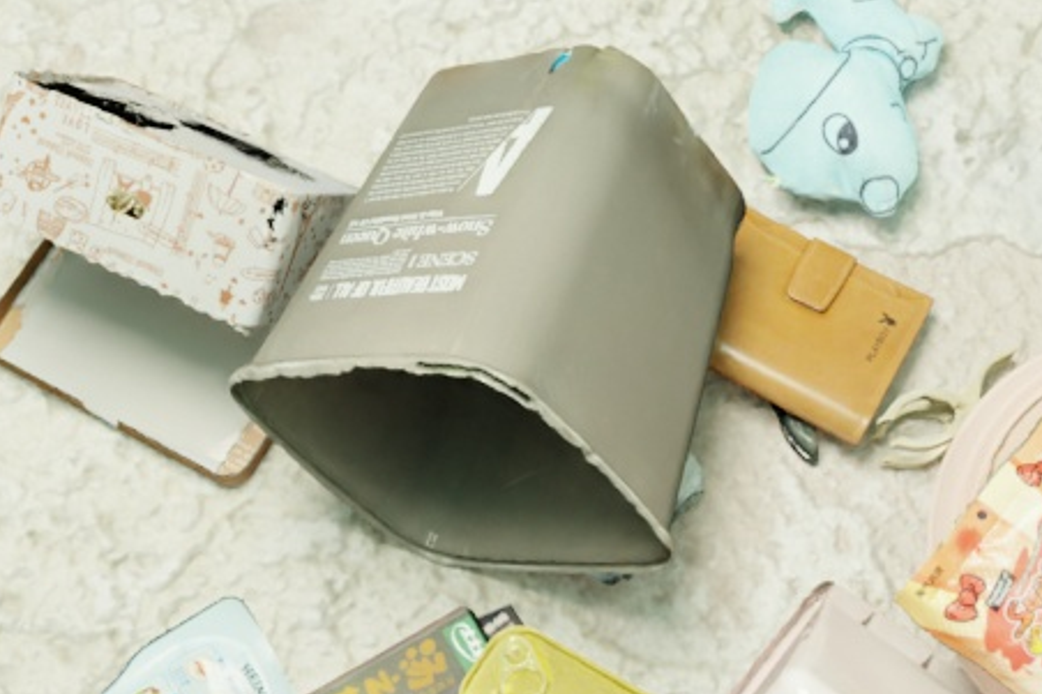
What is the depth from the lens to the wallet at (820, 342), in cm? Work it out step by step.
Edges: (734, 237), (922, 332)
Physical size across the view ≈ 11.9 cm
Size in pixels = √((922 − 734)² + (332 − 237)²) = 211 px
Focal length ≈ 2120 px
Depth = focal length × physical size / size in pixels = 2120 × 11.9 / 211 = 119.6 cm
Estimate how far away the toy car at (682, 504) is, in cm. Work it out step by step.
Edges: (702, 463), (607, 587)
Physical size across the view ≈ 8.6 cm
Size in pixels = √((702 − 607)² + (587 − 463)²) = 156 px
Depth = focal length × physical size / size in pixels = 2120 × 8.6 / 156 = 116.9 cm
